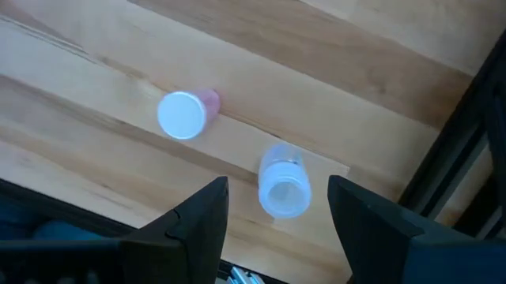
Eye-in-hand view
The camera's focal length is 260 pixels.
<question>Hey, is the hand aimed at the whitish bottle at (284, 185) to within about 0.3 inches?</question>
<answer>no</answer>
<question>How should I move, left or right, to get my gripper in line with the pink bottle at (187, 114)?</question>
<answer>left</answer>
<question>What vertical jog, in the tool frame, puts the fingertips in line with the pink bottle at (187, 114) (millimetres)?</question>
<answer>up: 20 millimetres</answer>
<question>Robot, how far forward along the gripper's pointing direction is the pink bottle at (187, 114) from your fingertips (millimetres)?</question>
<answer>~42 millimetres</answer>
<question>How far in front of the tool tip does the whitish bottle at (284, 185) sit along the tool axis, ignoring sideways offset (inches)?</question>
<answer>~1.4 inches</answer>
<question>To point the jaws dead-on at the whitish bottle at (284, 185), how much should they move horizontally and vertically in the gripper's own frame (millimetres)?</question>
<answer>right: 5 millimetres, down: 20 millimetres</answer>
